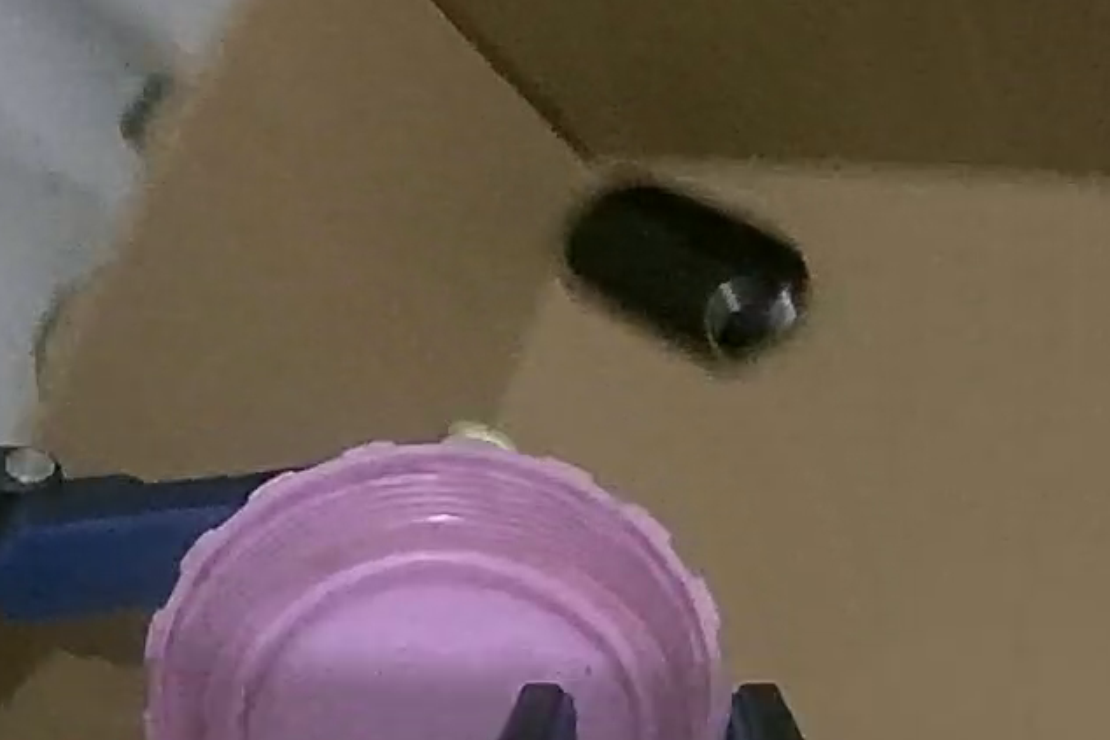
If the camera fired its flash, would the lid catch less of that light than the small black cylinder located at 692,272? no
Sweeping a sheet leftward across the whole view, which ends up covered last: the lid or the small black cylinder located at 692,272? the lid
Moving a pointer leftward across the image, is the small black cylinder located at 692,272 reached after the lid? no
If the image is revealed gradually from the bottom up, which of the lid or the small black cylinder located at 692,272 appears last? the small black cylinder
